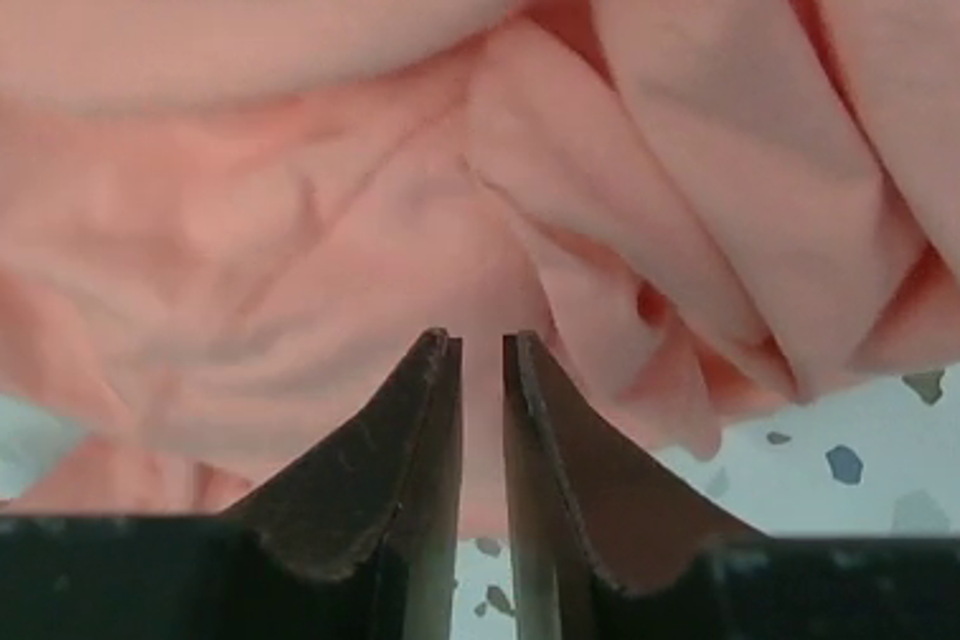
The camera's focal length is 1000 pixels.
Question: How far sideways must you move the gripper to be aligned with the pink cloth at (189, 3)? No need to be exact.
Answer: 5 centimetres to the left

